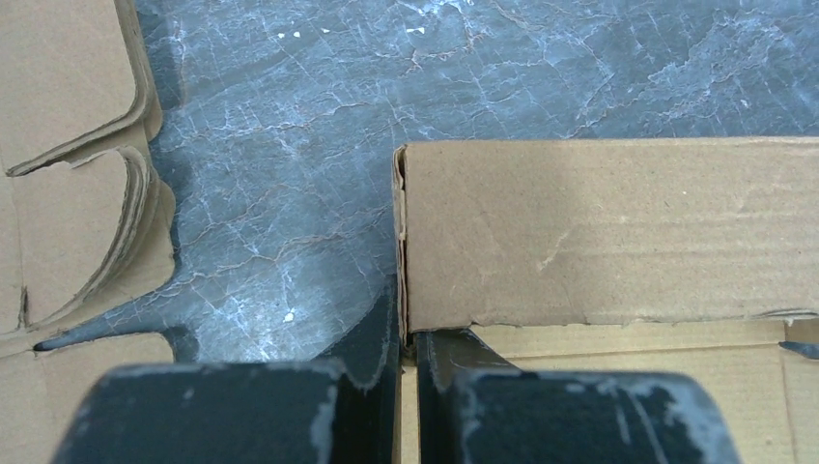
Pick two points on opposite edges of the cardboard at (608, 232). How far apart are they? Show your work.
Actual size ~ 4.7 cm
Opposite edges: (605, 140), (612, 323)
Apparent size = sqrt((612 - 605)**2 + (323 - 140)**2) = 183 px
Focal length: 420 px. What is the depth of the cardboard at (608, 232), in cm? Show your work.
Distance = focal length * actual size / apparent size = 420 * 4.7 / 183 = 10.8 cm
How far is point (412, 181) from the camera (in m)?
0.10
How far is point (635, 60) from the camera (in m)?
0.23
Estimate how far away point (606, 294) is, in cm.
9.5
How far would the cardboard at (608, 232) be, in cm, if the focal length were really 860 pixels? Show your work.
Distance = focal length * actual size / apparent size = 860 * 4.7 / 183 = 22.1 cm
